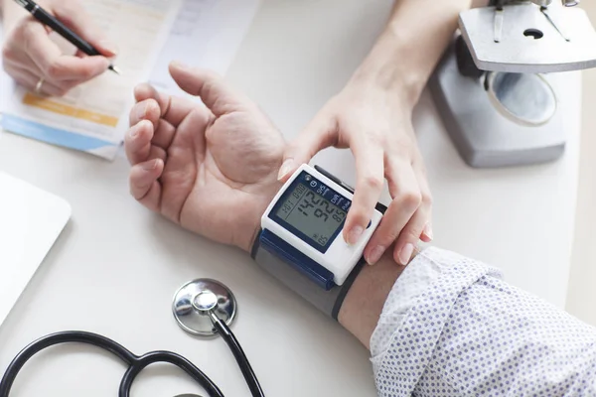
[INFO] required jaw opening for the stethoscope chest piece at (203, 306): 1.8in
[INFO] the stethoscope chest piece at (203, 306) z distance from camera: 26.0in
